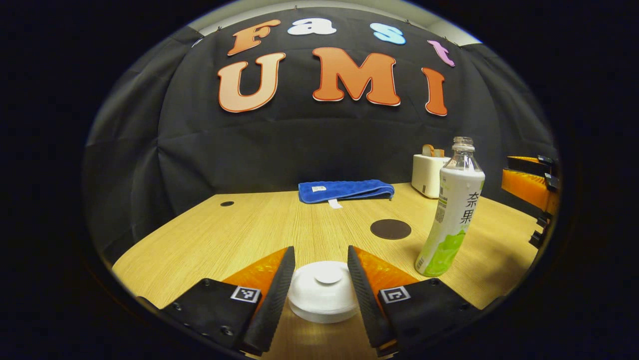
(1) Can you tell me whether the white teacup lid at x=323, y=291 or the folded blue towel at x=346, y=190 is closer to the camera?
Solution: the white teacup lid
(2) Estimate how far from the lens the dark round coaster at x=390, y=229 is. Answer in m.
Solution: 0.326 metres
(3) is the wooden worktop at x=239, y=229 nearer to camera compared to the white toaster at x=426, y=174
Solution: yes
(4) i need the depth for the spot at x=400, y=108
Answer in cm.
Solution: 52.8 centimetres
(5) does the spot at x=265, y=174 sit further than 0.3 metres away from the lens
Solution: yes
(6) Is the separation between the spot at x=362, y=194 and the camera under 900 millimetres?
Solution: yes
